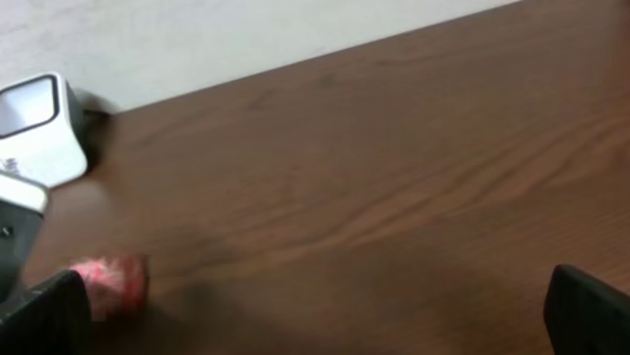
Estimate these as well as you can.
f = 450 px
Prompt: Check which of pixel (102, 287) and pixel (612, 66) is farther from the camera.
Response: pixel (612, 66)

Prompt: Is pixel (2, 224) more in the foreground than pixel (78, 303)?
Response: No

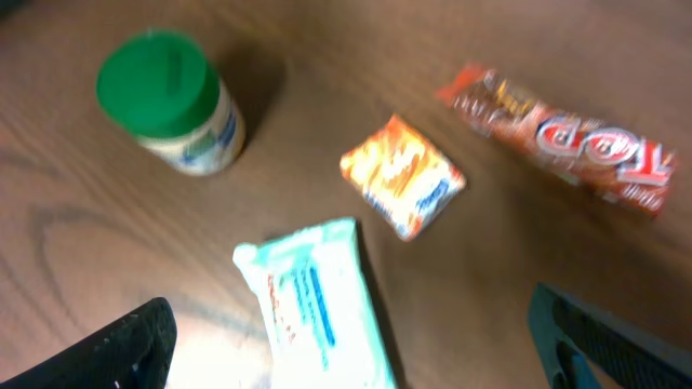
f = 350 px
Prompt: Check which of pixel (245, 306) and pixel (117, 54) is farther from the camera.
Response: pixel (245, 306)

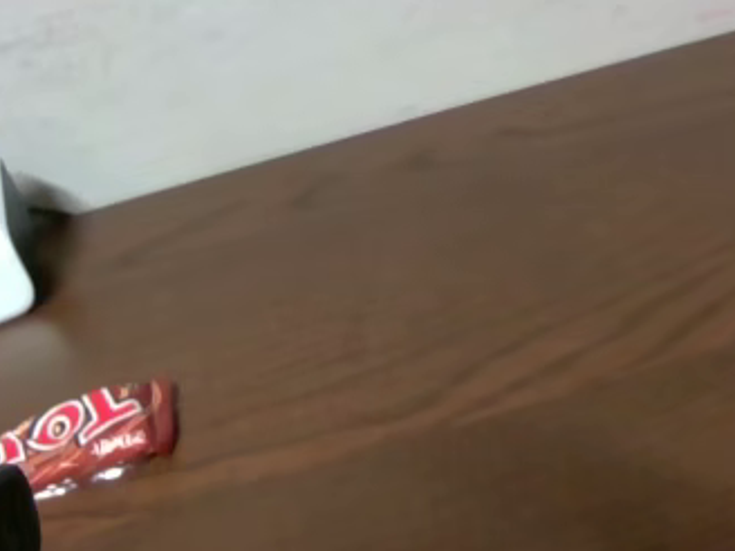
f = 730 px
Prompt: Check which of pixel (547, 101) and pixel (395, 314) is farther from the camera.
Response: pixel (547, 101)

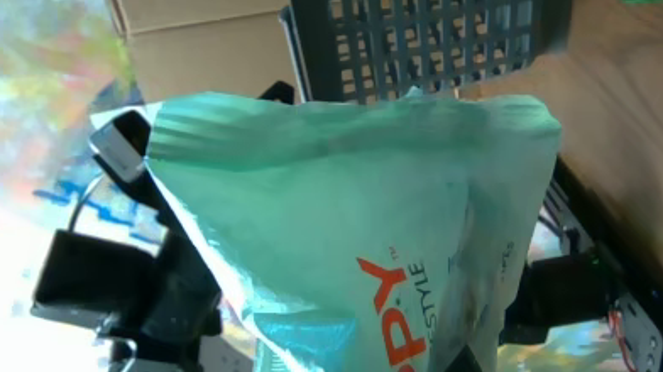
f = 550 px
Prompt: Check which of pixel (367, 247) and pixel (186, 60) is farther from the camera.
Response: pixel (186, 60)

